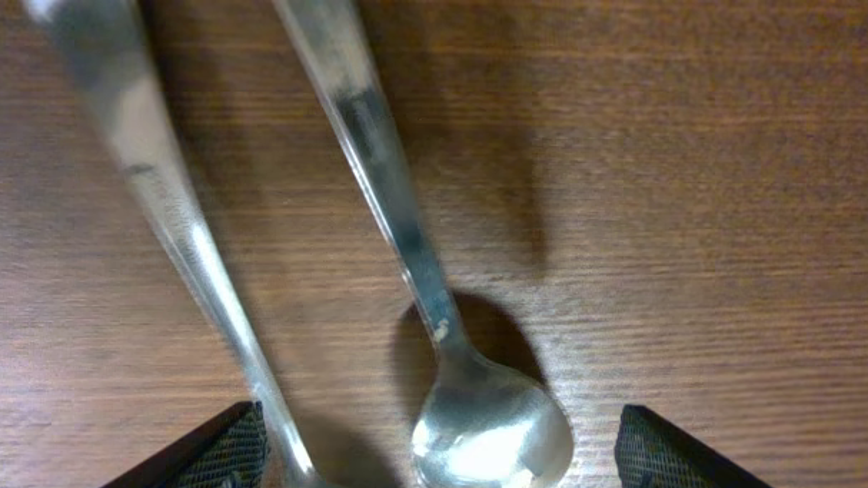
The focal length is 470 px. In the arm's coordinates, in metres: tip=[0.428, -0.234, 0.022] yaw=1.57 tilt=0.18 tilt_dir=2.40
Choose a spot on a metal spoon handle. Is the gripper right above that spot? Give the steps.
Metal spoon handle: pixel (321, 22)
Spot straight below the gripper: (423, 355)
Error right in the picture ≈ -0.022 m
Error up in the picture ≈ 0.080 m
Picture right, in the arm's axes = (cos(yaw), sin(yaw)) = (cos(1.57), sin(1.57)) = (0.001, 1.000)
Picture up, in the arm's axes = (-sin(yaw), cos(yaw)) = (-1.000, 0.001)
Move = error right × picture right + error up × picture up = -0.022 × (0.001, 1.000) + 0.080 × (-1.000, 0.001) = (-0.080, -0.022) m
New position = tip + move = (0.428, -0.234) + (-0.080, -0.022) = (0.348, -0.256) m
Distance to move = √((-0.080)² + (-0.022)²) = 0.083 m
Lined up (within 0.02 m)? 0.083 ≥ 0.02, so no
